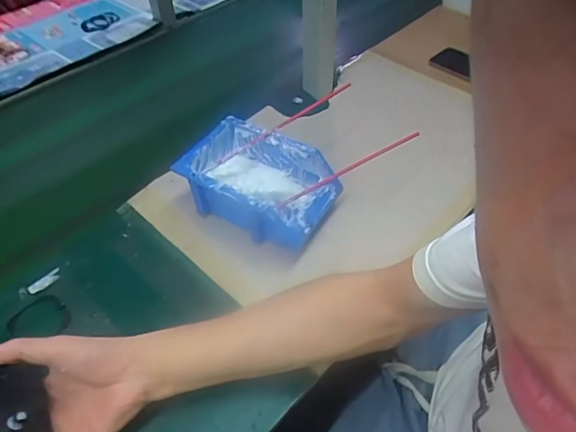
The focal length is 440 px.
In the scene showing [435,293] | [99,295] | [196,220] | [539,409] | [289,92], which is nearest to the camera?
[539,409]

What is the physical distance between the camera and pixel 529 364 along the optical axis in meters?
0.082

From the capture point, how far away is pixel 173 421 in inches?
16.50

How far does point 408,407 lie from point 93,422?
1.233 feet

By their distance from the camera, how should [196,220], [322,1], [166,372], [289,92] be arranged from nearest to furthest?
[166,372]
[196,220]
[322,1]
[289,92]

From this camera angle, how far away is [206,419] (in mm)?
421

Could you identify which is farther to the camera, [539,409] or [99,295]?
[99,295]

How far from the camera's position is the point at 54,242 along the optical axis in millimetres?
565

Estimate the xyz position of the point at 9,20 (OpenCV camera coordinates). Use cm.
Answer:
(-65.5, -46.0, 102.9)

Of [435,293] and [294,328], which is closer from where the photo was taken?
[435,293]

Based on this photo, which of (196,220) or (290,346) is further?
(196,220)

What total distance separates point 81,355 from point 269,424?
0.602 feet

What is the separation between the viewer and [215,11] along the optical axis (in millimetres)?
1110

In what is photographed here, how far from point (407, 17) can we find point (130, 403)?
1114 mm

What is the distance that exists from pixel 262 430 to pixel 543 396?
0.382 meters

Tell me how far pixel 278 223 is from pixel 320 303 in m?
0.132

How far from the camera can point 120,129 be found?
2.634 feet

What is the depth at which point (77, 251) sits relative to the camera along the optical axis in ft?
1.793

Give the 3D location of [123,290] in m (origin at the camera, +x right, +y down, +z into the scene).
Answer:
(-0.193, 0.088, 0.514)

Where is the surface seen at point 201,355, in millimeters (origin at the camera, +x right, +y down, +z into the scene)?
(-79, 127, 398)

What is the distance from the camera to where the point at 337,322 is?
406 mm

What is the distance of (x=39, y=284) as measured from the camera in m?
0.524

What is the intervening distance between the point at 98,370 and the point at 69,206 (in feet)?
1.356
